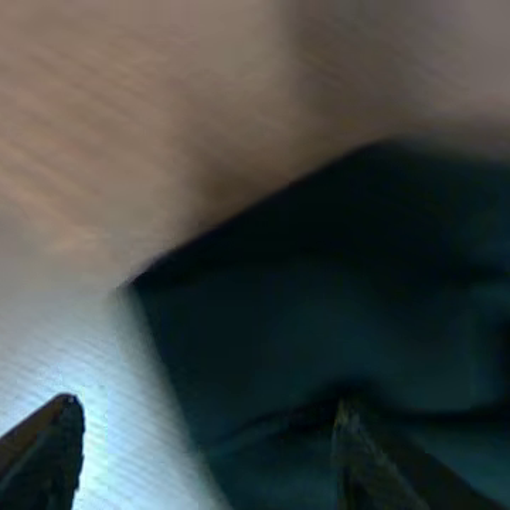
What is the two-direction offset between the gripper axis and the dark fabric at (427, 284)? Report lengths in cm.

right 9.3 centimeters and down 2.1 centimeters

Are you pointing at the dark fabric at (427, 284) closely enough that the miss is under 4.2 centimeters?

nope

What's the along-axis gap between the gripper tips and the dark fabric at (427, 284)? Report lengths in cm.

roughly 9.3 centimeters

